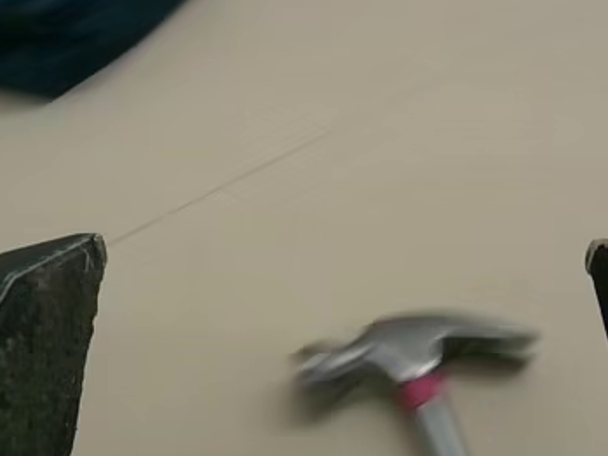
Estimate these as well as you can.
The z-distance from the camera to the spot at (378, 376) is 219mm.
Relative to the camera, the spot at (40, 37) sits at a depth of 395mm.
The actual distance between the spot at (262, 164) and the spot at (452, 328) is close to 163mm.
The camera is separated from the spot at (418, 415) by 205mm.
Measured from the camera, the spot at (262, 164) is 351mm away.
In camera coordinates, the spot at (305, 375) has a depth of 224mm.
